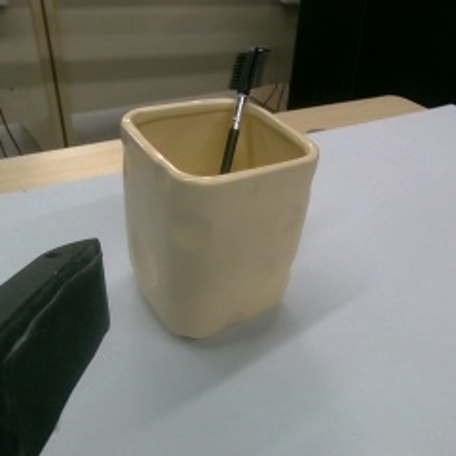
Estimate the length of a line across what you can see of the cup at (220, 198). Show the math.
Real size ≈ 13.0 cm
Edge pixels: (217, 99), (226, 327)
Size in pixels = √((226 - 217)² + (327 - 99)²) = 228 px
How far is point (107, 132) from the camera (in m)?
1.511
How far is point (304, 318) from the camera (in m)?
0.259
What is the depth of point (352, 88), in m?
1.493
